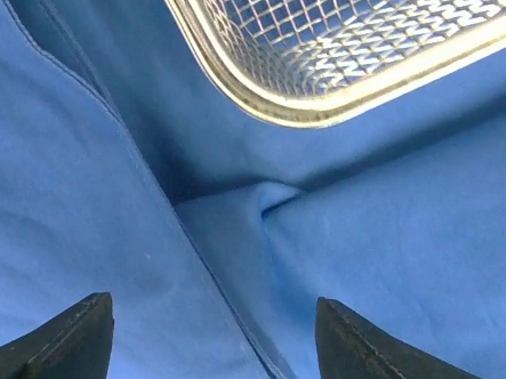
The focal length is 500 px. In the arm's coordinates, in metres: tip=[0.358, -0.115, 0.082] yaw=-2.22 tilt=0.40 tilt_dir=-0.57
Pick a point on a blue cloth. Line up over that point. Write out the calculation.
Blue cloth: pixel (3, 162)
Spot straight below the gripper: (216, 249)
Offset right in the picture ≈ -0.080 m
Offset up in the picture ≈ 0.028 m
Picture right, in the arm's axes = (cos(yaw), sin(yaw)) = (cos(-2.22), sin(-2.22)) = (-0.605, -0.797)
Picture up, in the arm's axes = (-sin(yaw), cos(yaw)) = (0.797, -0.605)
Move = offset right × picture right + offset up × picture up = -0.080 × (-0.605, -0.797) + 0.028 × (0.797, -0.605) = (0.071, 0.047) m
Target = tip + move = (0.358, -0.115) + (0.071, 0.047) = (0.429, -0.068) m
Length of the move = √(0.071² + 0.047²) = 0.085 m
Lined up before moving (within 0.02 m)? 0.085 ≥ 0.02, so no
